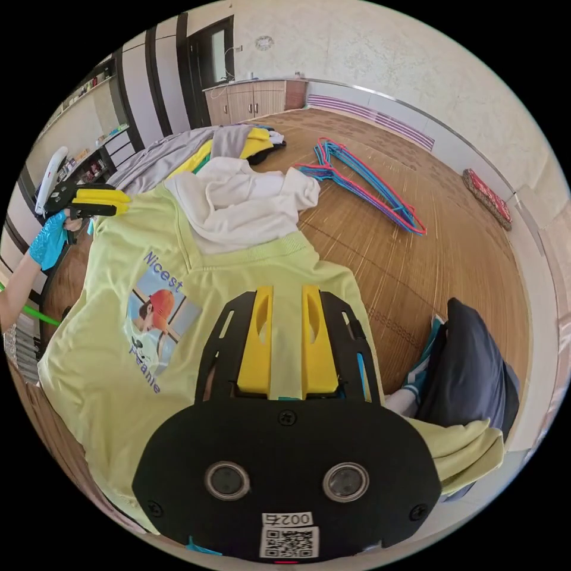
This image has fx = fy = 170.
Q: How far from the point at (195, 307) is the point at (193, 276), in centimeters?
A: approx. 4.9cm
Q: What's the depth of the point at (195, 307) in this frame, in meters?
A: approx. 0.235m
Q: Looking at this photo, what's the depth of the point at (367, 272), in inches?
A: approx. 11.9in
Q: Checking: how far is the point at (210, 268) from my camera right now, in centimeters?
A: approx. 25.2cm
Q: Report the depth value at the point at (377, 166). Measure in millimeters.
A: approx. 532mm
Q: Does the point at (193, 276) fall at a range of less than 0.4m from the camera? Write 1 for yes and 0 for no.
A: 1
